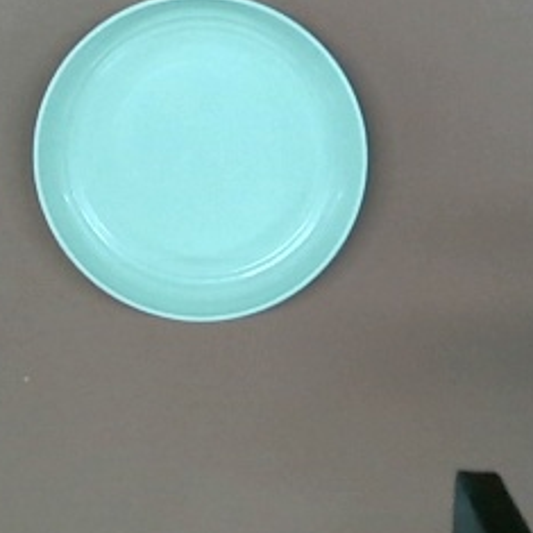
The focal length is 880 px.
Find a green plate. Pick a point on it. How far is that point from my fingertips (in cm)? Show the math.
Where the fingertips would meet: at (204, 490), depth ≈ 16.4 cm
Green plate: at (198, 132), depth ≈ 54.1 cm
Ahead = object depth - fingertip depth = 54.1 - 16.4 = 37.7 cm
Right of the fingertips ≈ -2.8 cm
Down from the fingertips ≈ -8.3 cm
Straight-line distance = √(ahead² + right² + down²) = √(37.7² + (-2.8)² + (-8.3)²) = 38.7 cm
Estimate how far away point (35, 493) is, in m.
0.590
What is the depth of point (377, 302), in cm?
56.5
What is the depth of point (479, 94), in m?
0.541
